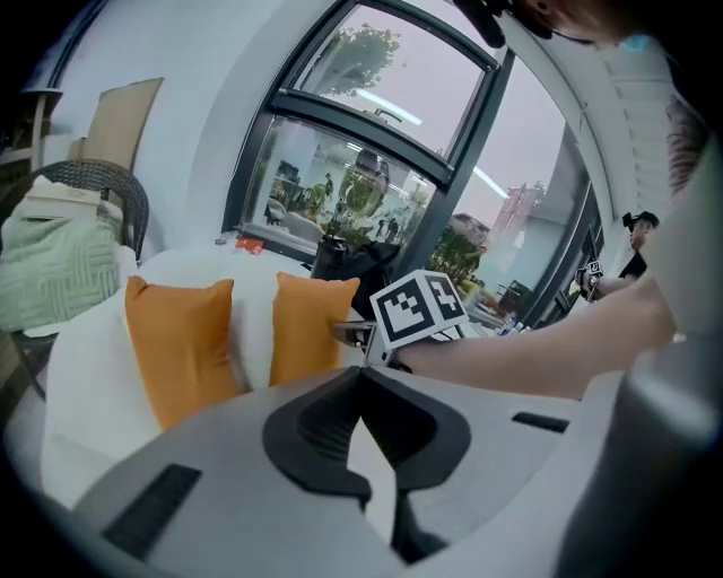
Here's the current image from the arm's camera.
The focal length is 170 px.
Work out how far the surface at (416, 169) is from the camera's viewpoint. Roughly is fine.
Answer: From where the picture was taken, the surface at (416, 169) is about 70 centimeters away.
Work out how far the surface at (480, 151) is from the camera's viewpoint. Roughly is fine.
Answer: From where the picture was taken, the surface at (480, 151) is about 59 centimeters away.
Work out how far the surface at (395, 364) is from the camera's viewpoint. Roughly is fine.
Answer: From where the picture was taken, the surface at (395, 364) is about 19 centimeters away.
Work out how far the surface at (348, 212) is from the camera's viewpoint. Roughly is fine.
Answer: From where the picture was taken, the surface at (348, 212) is about 80 centimeters away.
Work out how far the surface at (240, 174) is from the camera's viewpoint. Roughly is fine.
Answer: From where the picture was taken, the surface at (240, 174) is about 57 centimeters away.
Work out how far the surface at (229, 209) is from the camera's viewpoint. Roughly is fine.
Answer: From where the picture was taken, the surface at (229, 209) is about 62 centimeters away.
